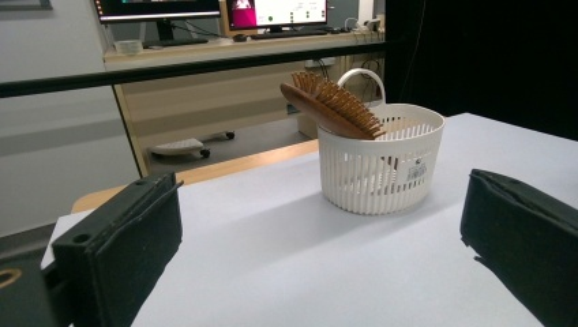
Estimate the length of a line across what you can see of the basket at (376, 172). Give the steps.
Real size ≈ 14.3 cm
Edge pixels: (318, 130), (436, 160)
Size in pixels = √((436 - 318)² + (160 - 130)²) = 122 px
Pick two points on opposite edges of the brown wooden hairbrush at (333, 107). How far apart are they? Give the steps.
Real size ≈ 4.4 cm
Edge pixels: (321, 124), (346, 90)
Size in pixels = √((346 - 321)² + (124 - 90)²) = 42 px
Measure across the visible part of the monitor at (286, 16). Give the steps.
Real size ≈ 60.1 cm
Edge pixels: (228, 16), (326, 16)
Size in pixels = 326 - 228 = 98 px
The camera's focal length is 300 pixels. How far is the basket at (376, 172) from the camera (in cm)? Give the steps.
Depth = focal length · real size / size in pixels = 300 · 14.3 / 122 = 35.2 cm
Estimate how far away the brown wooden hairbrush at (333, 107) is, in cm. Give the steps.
Depth = focal length · real size / size in pixels = 300 · 4.4 / 42 = 31.4 cm
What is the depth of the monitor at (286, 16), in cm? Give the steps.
Depth = focal length · real size / size in pixels = 300 · 60.1 / 98 = 184.0 cm
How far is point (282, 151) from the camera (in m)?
0.589
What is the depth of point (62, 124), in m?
1.188
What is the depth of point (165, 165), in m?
1.886
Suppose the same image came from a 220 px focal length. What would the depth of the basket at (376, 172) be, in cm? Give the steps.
Depth = focal length · real size / size in pixels = 220 · 14.3 / 122 = 25.8 cm
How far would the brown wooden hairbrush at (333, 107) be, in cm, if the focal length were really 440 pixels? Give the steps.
Depth = focal length · real size / size in pixels = 440 · 4.4 / 42 = 46.1 cm
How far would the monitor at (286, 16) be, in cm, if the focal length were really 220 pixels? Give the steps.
Depth = focal length · real size / size in pixels = 220 · 60.1 / 98 = 134.9 cm
